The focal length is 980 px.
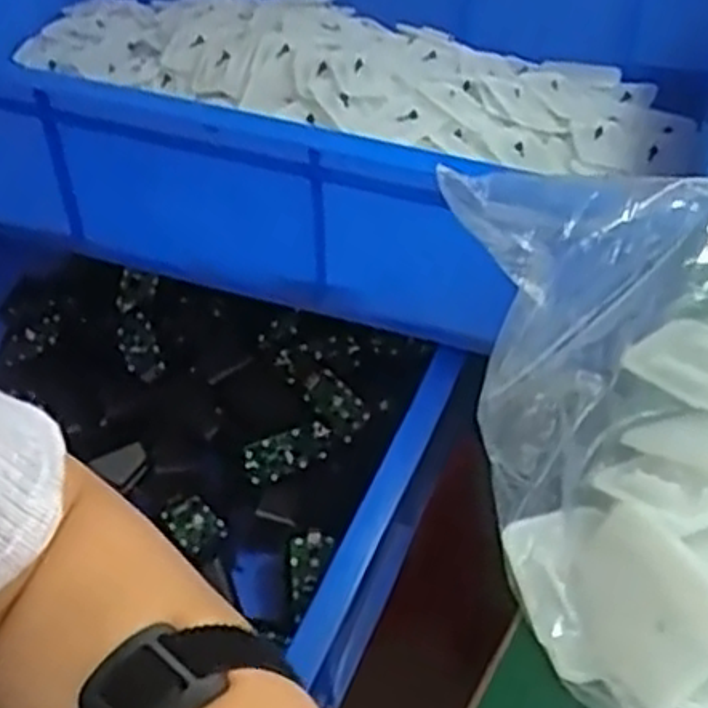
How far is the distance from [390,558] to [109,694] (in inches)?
16.22

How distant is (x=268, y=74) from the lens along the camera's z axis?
735 millimetres

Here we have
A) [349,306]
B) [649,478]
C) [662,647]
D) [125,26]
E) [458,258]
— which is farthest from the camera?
[125,26]

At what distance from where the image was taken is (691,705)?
0.953 feet

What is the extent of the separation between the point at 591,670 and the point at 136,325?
51.1cm

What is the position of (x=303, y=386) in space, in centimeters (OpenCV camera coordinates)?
(-3.6, 2.4, 70.6)

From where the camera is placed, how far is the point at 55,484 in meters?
0.316

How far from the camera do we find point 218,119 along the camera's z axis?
0.551m

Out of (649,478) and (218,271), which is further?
(218,271)

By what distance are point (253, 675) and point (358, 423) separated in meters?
0.403

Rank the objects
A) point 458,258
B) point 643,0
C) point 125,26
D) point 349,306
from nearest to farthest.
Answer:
point 458,258
point 349,306
point 643,0
point 125,26

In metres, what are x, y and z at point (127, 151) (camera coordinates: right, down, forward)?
(-0.135, -0.121, 0.589)

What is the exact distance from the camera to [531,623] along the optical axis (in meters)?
0.337

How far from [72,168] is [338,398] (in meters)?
0.233

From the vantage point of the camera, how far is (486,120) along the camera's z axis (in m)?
0.698

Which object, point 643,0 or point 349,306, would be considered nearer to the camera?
point 349,306

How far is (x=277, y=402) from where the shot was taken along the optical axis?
2.318ft

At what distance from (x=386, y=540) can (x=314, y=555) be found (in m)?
0.058

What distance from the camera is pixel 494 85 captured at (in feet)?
2.403

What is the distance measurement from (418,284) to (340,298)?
5.5 centimetres

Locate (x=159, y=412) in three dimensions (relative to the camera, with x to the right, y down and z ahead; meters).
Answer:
(-0.142, 0.043, 0.717)

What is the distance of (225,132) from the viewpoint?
0.555m

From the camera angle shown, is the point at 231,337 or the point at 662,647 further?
the point at 231,337
